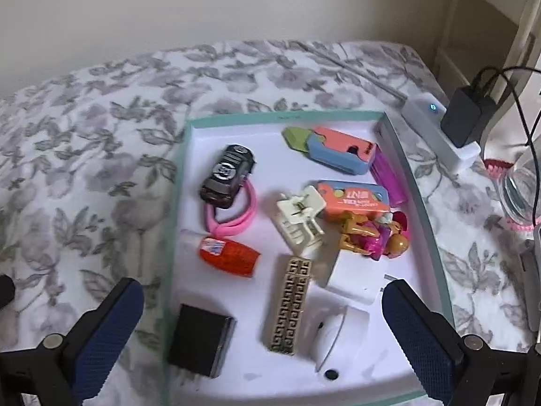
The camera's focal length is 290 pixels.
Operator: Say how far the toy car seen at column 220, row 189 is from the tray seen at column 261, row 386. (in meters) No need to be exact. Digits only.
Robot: 0.17
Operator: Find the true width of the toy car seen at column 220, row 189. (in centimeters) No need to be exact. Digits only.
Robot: 3
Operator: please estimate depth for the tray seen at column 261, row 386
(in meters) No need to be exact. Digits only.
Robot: 0.19
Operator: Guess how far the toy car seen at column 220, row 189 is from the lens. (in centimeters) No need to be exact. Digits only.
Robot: 24
